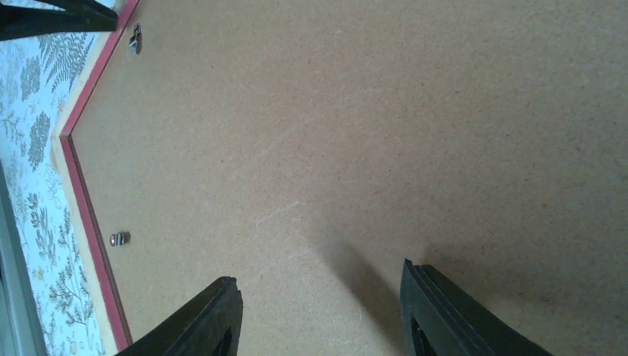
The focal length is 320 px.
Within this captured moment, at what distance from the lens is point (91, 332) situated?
0.764 ft

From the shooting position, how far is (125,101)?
0.220m

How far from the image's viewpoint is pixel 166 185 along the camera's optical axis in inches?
7.26

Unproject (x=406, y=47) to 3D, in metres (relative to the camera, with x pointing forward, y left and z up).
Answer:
(0.111, -0.032, 0.047)

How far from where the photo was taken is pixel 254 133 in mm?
148

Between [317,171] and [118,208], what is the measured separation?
6.40 inches

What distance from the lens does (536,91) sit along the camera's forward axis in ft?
0.292

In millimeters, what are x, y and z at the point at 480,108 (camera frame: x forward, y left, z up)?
(97, -51, 22)

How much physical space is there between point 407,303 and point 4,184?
49.9 centimetres

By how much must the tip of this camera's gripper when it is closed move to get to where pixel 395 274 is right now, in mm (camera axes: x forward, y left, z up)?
(11, -25, 2)

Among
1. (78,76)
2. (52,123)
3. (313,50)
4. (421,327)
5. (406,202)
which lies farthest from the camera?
(52,123)

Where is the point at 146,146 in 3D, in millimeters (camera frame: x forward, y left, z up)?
(200, 107, 22)

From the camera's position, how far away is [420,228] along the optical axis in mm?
104

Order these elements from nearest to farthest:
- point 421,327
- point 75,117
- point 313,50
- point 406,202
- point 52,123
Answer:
point 421,327, point 406,202, point 313,50, point 75,117, point 52,123

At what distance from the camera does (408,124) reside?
4.27 inches

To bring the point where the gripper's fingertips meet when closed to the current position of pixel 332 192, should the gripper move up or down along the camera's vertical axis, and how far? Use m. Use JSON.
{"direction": "up", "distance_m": 0.029}

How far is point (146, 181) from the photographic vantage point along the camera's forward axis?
0.197 m

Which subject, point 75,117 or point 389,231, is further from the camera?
point 75,117

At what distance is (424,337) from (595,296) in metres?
0.043

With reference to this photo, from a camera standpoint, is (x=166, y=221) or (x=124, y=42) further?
(x=124, y=42)

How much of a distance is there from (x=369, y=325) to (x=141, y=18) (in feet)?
0.781

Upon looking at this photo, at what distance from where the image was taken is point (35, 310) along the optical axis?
29.7cm

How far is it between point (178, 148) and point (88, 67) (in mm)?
152

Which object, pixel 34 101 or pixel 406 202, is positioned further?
pixel 34 101

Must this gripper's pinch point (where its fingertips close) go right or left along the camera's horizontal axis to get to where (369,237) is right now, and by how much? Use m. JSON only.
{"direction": "right", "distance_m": 0.017}

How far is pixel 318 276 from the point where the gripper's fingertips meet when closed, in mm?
28

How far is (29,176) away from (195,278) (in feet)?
0.998
